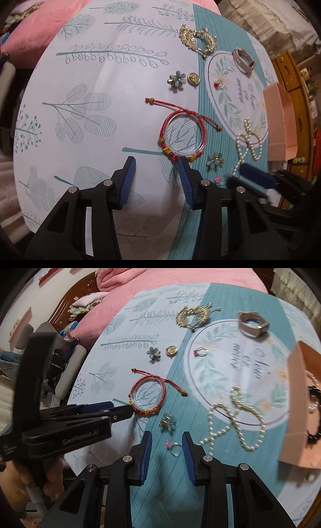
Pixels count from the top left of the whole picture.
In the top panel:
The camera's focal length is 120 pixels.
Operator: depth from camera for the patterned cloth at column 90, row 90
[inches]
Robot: 5.3 in
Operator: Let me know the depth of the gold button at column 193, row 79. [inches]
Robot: 6.3 in
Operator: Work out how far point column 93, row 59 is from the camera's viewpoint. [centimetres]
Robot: 14.2 cm
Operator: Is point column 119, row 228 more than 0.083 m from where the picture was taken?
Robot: yes
